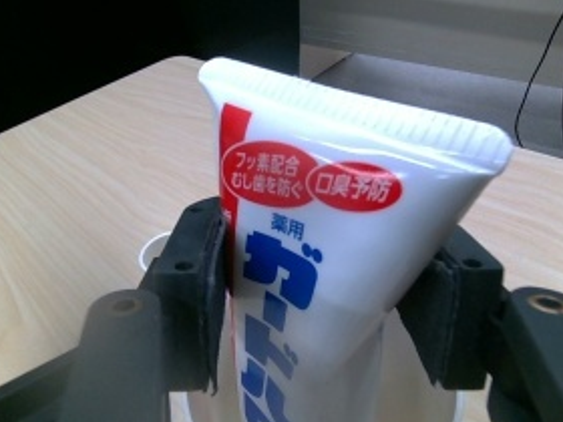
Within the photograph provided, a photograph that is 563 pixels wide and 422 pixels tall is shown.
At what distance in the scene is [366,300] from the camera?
7.7 cm

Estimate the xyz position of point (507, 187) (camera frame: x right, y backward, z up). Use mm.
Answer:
(161, -314, 17)

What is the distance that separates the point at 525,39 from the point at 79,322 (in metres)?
1.339

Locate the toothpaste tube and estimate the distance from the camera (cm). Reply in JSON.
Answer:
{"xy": [326, 256], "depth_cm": 7.5}

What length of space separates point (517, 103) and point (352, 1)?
0.627m

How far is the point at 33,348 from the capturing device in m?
0.251

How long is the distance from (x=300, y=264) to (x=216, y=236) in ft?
0.059

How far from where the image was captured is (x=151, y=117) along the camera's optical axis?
0.464 m

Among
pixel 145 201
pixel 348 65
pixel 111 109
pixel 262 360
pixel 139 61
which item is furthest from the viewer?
pixel 348 65

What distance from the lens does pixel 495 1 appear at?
1.188 meters

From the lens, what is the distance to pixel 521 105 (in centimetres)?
134.1

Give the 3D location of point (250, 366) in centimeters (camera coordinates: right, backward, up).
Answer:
(-0.7, -9.4, -3.3)

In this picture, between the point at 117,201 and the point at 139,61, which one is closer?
the point at 117,201

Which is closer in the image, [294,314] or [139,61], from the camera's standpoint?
[294,314]

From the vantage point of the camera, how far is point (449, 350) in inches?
3.07

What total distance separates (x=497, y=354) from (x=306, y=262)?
34 mm

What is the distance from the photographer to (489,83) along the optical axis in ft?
4.957

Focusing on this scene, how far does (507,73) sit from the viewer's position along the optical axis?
4.205 ft
